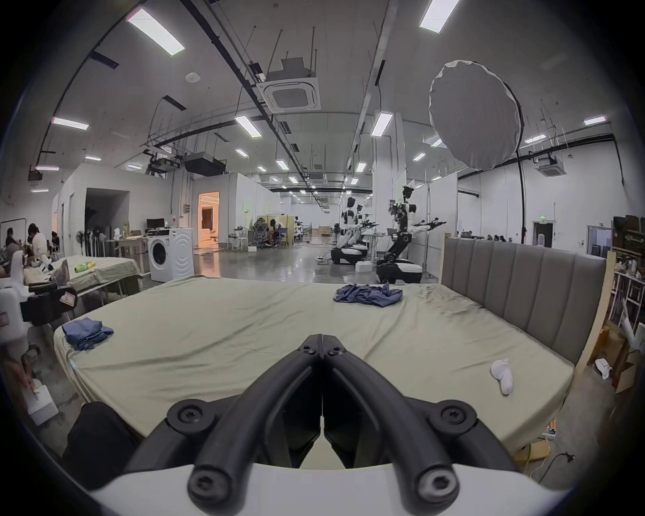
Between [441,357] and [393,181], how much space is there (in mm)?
6446

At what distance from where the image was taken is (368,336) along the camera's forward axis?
0.60m

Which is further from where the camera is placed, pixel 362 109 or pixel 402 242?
pixel 362 109

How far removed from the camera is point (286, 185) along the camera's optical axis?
7.97 metres

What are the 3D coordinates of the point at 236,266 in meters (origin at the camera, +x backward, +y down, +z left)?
(-3.951, 0.187, 1.894)

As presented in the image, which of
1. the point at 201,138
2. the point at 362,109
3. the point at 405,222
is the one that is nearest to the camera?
the point at 405,222

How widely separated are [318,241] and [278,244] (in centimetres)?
156.7

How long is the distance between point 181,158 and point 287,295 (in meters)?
7.62

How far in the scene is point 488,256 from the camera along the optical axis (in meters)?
0.74

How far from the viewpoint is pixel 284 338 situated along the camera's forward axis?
575 millimetres

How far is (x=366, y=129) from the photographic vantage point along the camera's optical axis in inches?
236.93

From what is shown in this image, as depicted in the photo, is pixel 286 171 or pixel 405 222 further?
pixel 286 171

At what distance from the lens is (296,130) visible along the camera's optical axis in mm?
6577

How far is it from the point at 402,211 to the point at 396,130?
16.504 feet

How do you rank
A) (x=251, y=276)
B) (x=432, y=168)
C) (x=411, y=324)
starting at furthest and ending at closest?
(x=432, y=168) > (x=251, y=276) > (x=411, y=324)

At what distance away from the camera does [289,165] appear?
7881 mm

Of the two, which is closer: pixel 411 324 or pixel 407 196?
pixel 411 324

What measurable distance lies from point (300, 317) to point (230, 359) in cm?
34.8

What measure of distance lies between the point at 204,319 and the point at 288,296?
44.8 cm

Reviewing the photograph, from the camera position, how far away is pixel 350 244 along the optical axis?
476.5 centimetres

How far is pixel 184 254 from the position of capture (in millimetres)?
2569

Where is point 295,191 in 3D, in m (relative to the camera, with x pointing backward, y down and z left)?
(-7.672, -2.801, 1.137)

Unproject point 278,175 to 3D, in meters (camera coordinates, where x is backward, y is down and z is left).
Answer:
(-7.929, -3.695, 1.935)
